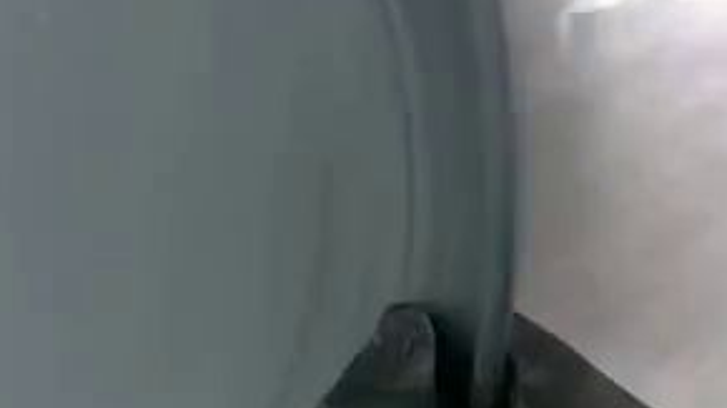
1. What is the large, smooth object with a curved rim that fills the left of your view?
A plate
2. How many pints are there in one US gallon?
There are 8 pints in one US gallon.
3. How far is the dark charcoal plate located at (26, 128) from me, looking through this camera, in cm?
14.1
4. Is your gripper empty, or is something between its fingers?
Something is between the fingers, at its rim.
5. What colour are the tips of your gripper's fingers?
Black or dark grey
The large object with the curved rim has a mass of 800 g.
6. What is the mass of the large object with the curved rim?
Its mass is 800 g.
